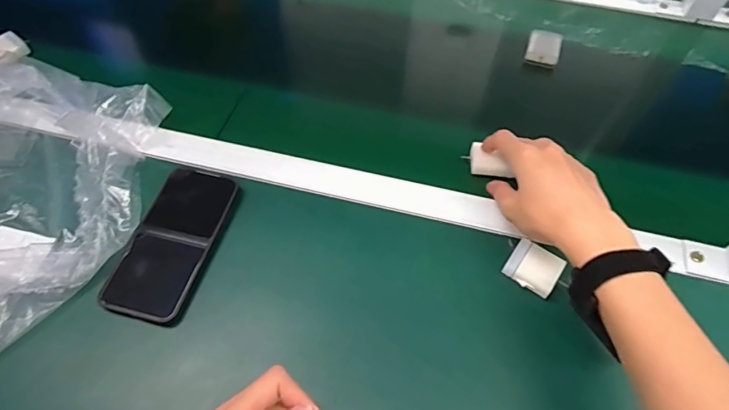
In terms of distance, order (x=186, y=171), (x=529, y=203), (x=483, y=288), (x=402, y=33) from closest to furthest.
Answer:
(x=529, y=203), (x=483, y=288), (x=186, y=171), (x=402, y=33)

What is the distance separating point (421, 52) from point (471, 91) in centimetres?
26.8

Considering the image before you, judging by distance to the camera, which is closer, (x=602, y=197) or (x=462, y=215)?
(x=602, y=197)

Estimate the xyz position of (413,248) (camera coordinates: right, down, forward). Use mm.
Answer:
(50, 44, 481)

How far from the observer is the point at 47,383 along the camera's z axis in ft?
1.323

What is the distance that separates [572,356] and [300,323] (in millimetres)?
247

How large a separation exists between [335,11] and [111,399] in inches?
62.56

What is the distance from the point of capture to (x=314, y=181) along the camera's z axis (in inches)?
19.72

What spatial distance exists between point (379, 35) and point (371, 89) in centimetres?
59.7

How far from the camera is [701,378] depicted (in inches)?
11.21

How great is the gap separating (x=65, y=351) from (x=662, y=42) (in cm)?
90.3

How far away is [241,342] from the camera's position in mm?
433

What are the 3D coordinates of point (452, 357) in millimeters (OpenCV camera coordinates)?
(81, 141, 437)

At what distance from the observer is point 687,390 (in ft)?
0.929

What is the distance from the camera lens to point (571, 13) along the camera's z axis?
2.658 feet

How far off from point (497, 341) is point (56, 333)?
39.9 centimetres

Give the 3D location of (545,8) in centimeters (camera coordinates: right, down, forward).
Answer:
(32.0, -34.7, 83.7)

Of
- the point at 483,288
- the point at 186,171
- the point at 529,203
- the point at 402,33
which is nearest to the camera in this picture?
the point at 529,203

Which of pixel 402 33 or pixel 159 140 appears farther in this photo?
pixel 402 33

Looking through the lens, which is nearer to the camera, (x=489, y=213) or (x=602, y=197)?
(x=602, y=197)

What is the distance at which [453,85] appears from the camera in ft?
6.127

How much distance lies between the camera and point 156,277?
0.447 m

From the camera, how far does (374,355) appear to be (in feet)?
1.457
